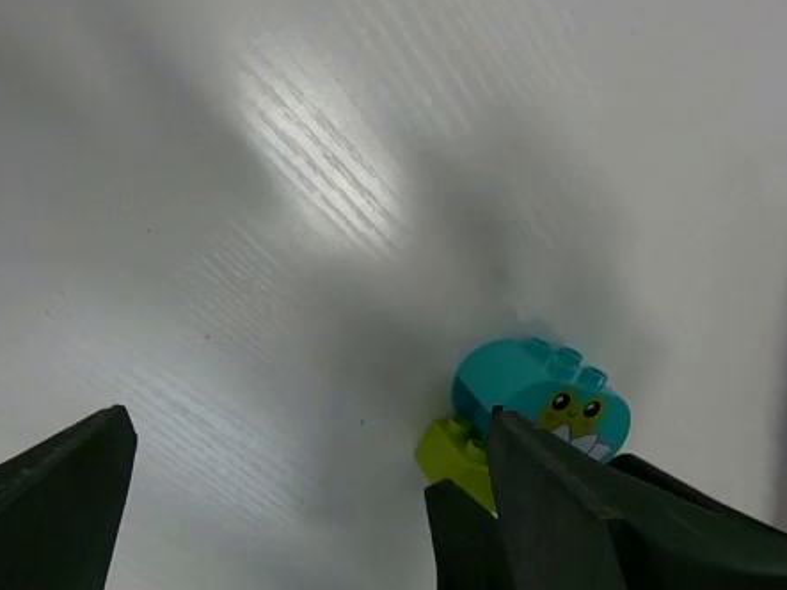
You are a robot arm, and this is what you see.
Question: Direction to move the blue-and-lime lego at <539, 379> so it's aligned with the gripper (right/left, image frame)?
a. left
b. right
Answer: a.

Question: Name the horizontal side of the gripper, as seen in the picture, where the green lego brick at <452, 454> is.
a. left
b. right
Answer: b.

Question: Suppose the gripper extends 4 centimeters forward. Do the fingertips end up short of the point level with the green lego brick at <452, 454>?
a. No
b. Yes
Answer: b.

